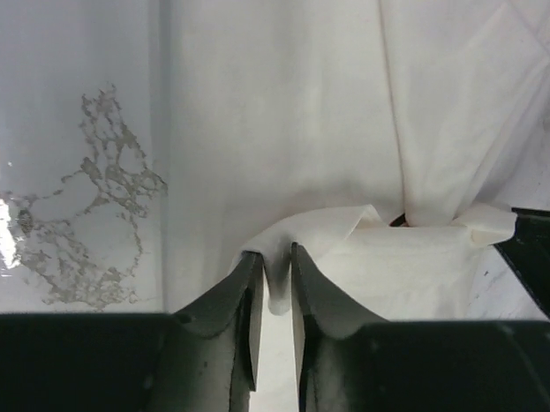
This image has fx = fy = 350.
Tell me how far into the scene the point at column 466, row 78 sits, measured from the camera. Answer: 20.4 cm or so.
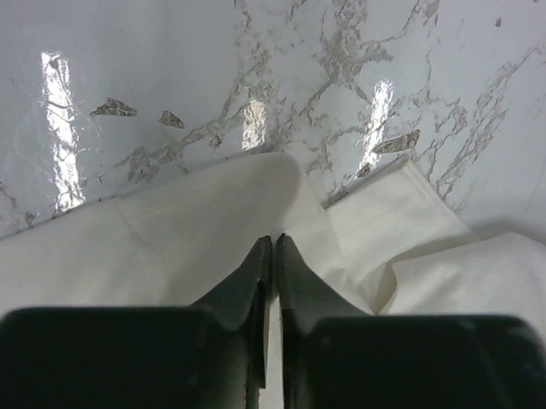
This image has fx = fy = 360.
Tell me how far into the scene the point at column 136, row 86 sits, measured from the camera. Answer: 12.8 cm or so.
